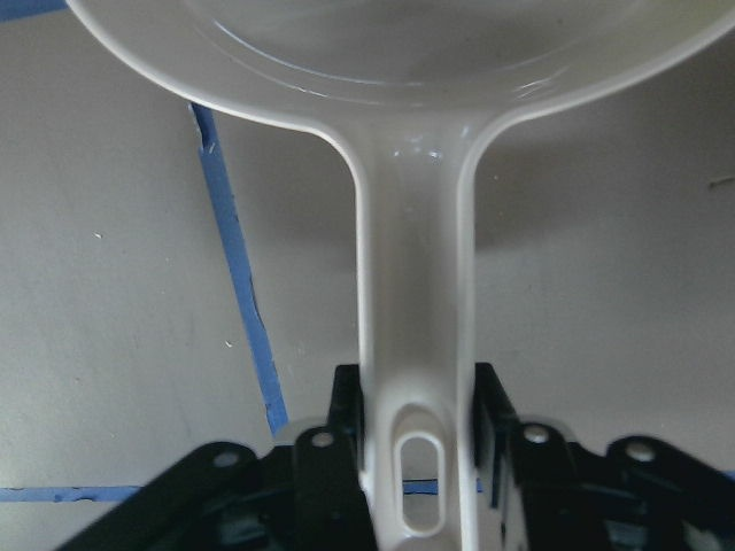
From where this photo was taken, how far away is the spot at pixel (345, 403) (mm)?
That's 134 millimetres.

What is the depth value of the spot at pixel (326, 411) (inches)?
About 10.3 inches from the camera.

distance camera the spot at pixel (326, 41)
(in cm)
It's roughly 19.6 centimetres from the lens.

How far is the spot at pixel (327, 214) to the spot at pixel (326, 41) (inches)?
I'd say 2.6 inches.

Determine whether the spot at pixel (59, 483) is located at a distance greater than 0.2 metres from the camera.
yes

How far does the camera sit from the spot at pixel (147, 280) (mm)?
248 millimetres from the camera.

